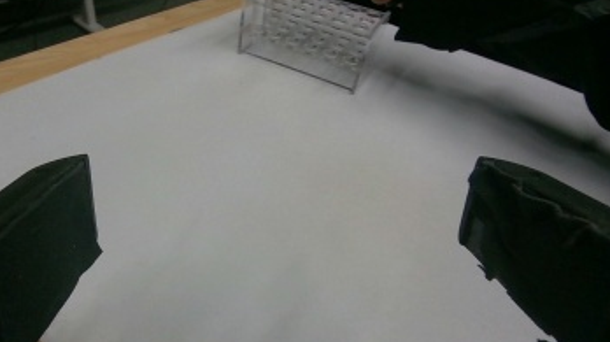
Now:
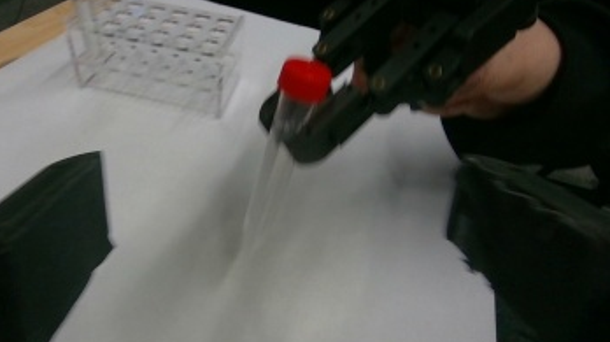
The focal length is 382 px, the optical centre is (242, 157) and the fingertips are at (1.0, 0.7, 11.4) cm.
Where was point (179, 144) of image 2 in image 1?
[317, 107]
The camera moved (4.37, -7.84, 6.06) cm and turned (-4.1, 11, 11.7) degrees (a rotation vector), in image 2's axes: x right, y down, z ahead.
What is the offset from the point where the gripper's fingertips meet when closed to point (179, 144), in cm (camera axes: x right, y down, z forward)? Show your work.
Same point in image 1: (317, 107)
Lens distortion: small
Without the rotation = (317, 107) rotated by (4.1, -11, -11.7) degrees = (229, 73)
Disparity in y = 73 − 144 = -71 px
Pixels from centre = 73 − 157 = -84 px
Depth = (focal length × move down − pixels from centre × move ahead) ÷ disparity = (382 × (-7.84) − (-84) × 6.06) ÷ (-71) = (-2994.88 − (-509.04)) ÷ (-71) = -2485.84 ÷ (-71) = 35.0 cm
Right of the camera = (x − centre x) × depth ÷ focal length = (179 − 242) × 35.0 ÷ 382 = -5.8 cm
Down from the camera = (y − centre y) × depth ÷ focal length = (144 − 157) × 35.0 ÷ 382 = -1.2 cm
From the fingertips = (right, down, depth) − fingertips = (-5.8, -1.2, 35.0) − (1.0, 0.7, 11.4) = (-6.8, -1.9, 23.6) cm
Between the fingers? no
